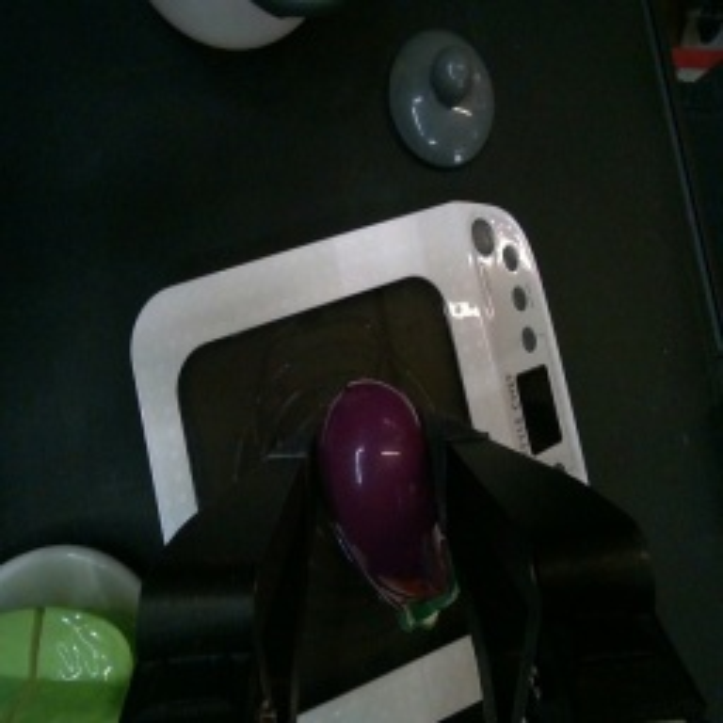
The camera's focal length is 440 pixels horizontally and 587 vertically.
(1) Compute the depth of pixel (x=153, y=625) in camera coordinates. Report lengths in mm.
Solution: 69 mm
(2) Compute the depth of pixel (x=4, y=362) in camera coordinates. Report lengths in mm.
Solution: 176 mm
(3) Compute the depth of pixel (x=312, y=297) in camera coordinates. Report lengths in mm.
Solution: 190 mm
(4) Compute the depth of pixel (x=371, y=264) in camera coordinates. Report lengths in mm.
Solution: 195 mm
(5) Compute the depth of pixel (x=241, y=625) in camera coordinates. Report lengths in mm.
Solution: 69 mm
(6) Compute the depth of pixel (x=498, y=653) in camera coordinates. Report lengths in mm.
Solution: 101 mm
